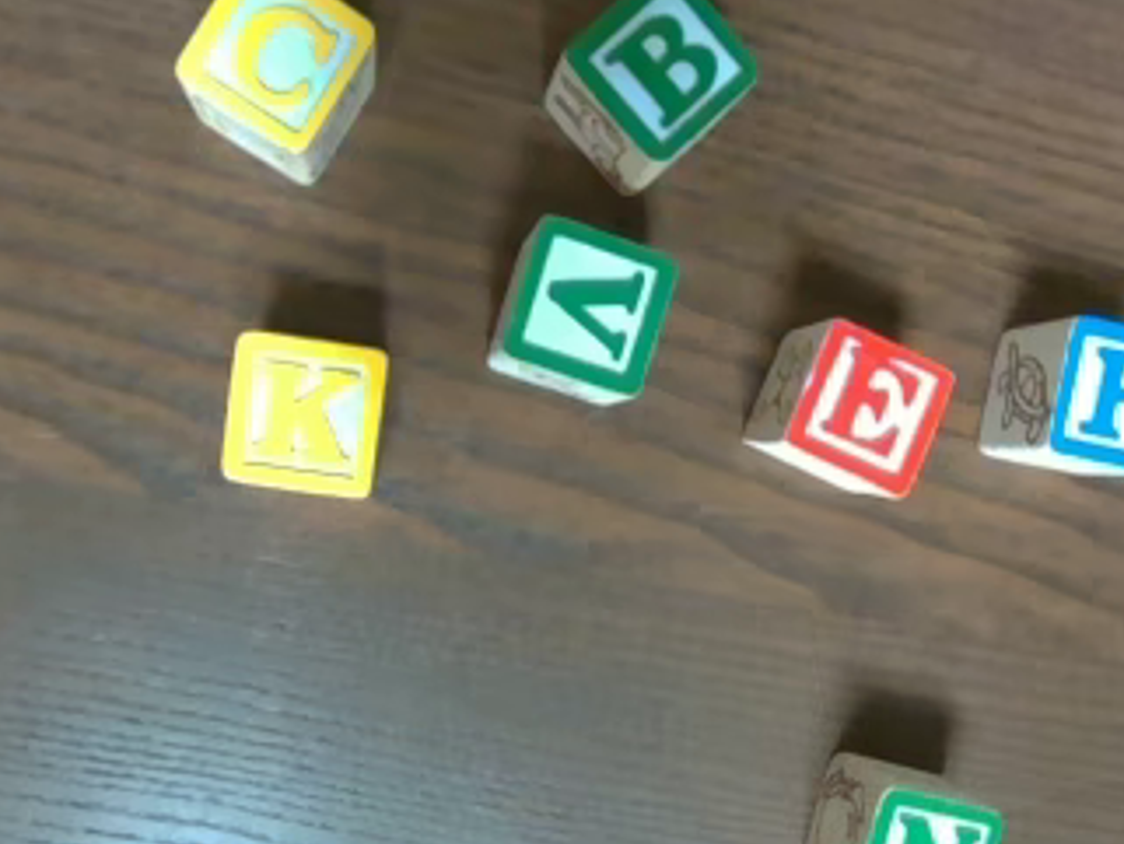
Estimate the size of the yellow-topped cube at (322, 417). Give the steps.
Actual span ≈ 3.1 cm
Edge pixels: (228, 404), (380, 425)
Span in pixels = √((380 − 228)² + (425 − 404)²) = 153 px
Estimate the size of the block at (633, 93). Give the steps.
Actual span ≈ 3.8 cm
Edge pixels: (578, 143), (719, 17)
Span in pixels = √((719 − 578)² + (143 − 17)²) = 189 px
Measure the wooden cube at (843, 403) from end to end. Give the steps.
Actual span ≈ 3.7 cm
Edge pixels: (773, 372), (930, 442)
Span in pixels = √((930 − 773)² + (442 − 372)²) = 172 px
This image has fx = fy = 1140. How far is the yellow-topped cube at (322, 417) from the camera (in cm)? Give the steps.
Distance = focal length × actual span ÷ span in pixels = 1140 × 3.1 ÷ 153 = 23.1 cm
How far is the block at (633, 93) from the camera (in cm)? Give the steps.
Distance = focal length × actual span ÷ span in pixels = 1140 × 3.8 ÷ 189 = 22.9 cm
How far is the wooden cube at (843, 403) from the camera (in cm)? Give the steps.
Distance = focal length × actual span ÷ span in pixels = 1140 × 3.7 ÷ 172 = 24.5 cm
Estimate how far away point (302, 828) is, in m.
0.267
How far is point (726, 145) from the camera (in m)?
0.261
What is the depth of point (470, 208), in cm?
25.8
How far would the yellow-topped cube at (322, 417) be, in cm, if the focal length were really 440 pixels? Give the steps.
Distance = focal length × actual span ÷ span in pixels = 440 × 3.1 ÷ 153 = 8.9 cm
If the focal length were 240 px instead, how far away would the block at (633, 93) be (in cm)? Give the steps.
Distance = focal length × actual span ÷ span in pixels = 240 × 3.8 ÷ 189 = 4.8 cm
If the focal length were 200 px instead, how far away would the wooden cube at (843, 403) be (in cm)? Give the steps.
Distance = focal length × actual span ÷ span in pixels = 200 × 3.7 ÷ 172 = 4.3 cm
